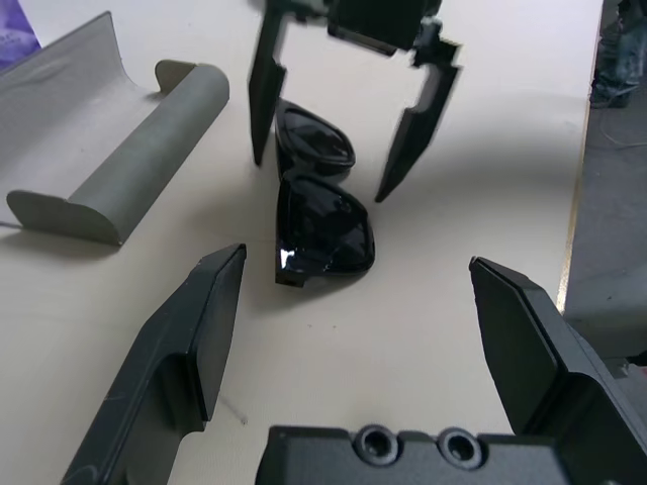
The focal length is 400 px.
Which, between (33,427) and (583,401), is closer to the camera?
(583,401)

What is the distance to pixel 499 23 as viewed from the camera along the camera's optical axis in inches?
16.98

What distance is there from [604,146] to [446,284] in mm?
1765

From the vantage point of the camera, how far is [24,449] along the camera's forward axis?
145 mm

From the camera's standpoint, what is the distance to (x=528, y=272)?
21.0cm

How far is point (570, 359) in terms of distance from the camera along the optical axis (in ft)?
0.26

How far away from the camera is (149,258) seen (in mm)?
206

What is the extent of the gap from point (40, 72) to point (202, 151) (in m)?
0.10

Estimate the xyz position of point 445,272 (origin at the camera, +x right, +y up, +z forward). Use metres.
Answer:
(0.065, -0.014, 0.208)

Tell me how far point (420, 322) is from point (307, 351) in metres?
0.06

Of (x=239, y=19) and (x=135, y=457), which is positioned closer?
(x=135, y=457)

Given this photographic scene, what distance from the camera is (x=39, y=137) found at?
24.4cm

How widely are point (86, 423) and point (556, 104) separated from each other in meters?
0.38

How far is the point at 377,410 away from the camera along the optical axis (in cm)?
16.0

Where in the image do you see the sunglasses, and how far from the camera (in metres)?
(325, 218), 0.207 metres

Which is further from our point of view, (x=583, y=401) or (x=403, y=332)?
(x=403, y=332)

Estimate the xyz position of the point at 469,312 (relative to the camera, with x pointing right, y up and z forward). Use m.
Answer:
(0.072, -0.033, 0.193)

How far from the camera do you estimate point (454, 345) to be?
181mm
